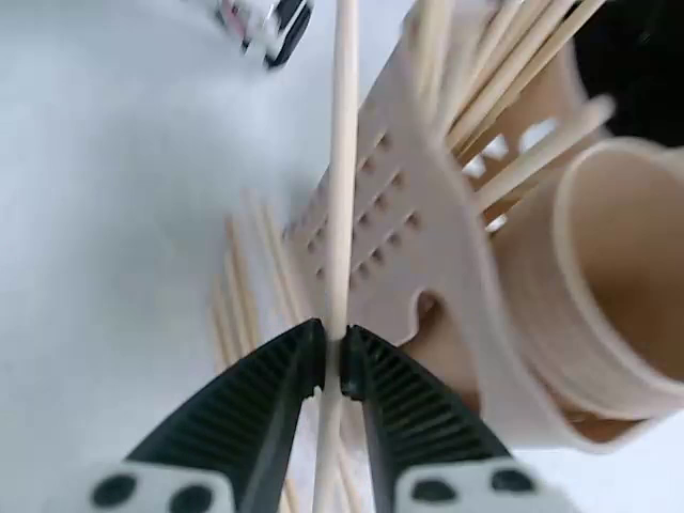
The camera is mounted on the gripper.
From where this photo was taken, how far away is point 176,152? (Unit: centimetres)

Roughly 30 cm.

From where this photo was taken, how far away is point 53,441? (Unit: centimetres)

Roughly 22 cm.

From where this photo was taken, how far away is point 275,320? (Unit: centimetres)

Roughly 28 cm.

